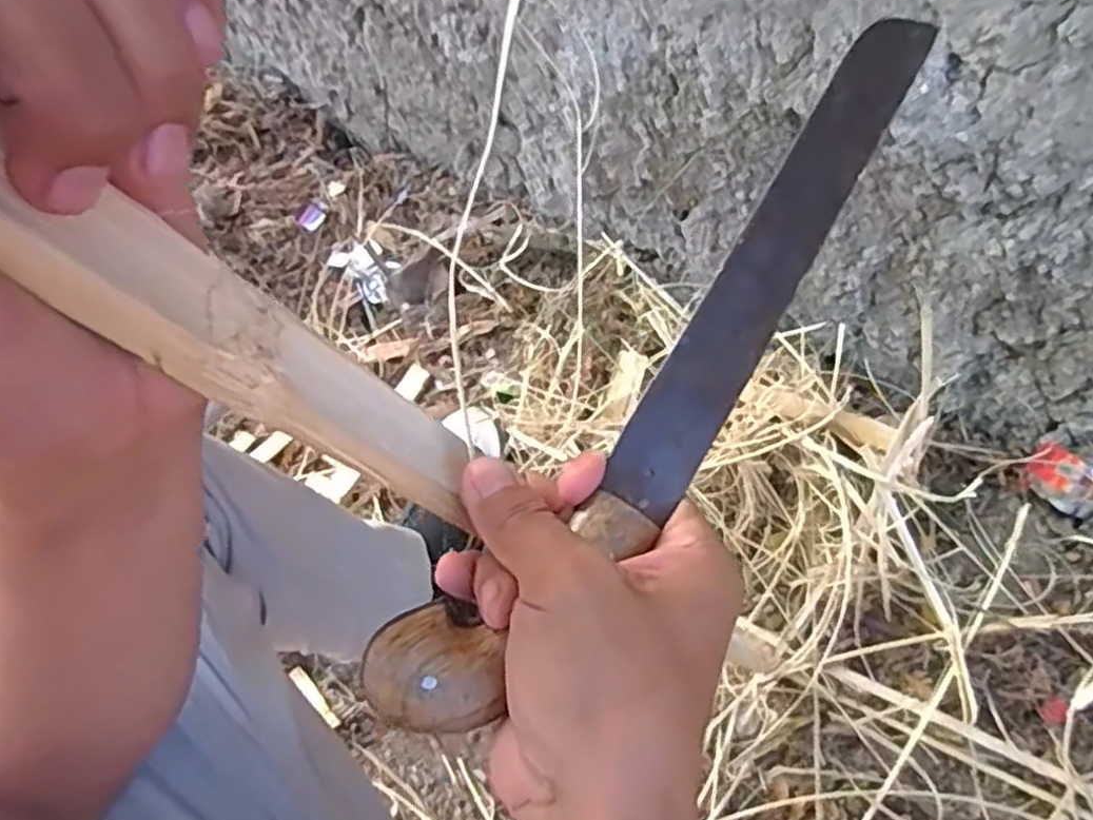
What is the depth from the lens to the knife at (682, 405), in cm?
27.0
